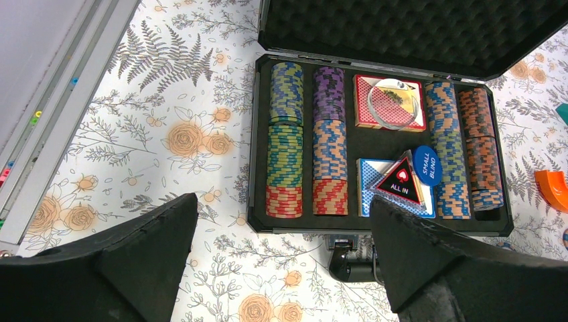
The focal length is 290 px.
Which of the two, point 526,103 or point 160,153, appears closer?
point 160,153

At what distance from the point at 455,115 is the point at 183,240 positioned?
14.09 inches

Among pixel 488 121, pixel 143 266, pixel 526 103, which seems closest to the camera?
pixel 143 266

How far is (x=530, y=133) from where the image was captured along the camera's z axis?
1.528ft

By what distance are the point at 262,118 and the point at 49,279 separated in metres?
0.278

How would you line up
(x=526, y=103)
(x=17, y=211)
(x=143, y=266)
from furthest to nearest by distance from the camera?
(x=526, y=103) > (x=17, y=211) > (x=143, y=266)

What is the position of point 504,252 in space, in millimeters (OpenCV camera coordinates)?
(58, 23, 76)

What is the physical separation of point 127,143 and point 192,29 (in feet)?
0.581

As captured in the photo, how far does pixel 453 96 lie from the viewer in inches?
14.37

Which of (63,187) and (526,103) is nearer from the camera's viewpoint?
(63,187)

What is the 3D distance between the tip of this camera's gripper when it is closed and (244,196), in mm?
210

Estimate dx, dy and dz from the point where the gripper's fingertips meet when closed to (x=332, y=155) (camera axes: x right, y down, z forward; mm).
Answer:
(53, -28, 164)

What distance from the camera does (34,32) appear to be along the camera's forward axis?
349 mm

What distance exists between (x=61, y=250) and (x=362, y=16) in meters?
0.344

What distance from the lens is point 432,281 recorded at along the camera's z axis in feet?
0.274

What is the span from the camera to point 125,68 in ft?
1.182

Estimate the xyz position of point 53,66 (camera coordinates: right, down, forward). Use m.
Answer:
(-0.304, -0.129, 0.374)

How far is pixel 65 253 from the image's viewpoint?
0.073 m

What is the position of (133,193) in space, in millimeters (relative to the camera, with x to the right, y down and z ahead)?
(-175, 34, 329)

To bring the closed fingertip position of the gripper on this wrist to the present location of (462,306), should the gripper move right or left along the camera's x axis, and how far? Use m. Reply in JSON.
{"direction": "right", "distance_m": 0.045}

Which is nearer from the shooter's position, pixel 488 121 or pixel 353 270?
pixel 353 270

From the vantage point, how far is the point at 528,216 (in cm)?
42.9

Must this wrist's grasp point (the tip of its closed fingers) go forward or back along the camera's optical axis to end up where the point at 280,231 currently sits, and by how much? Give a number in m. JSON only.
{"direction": "forward", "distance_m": 0.150}

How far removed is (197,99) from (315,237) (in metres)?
0.229

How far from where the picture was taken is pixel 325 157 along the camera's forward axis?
0.313 metres

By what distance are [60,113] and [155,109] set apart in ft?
0.375

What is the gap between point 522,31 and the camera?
345 millimetres
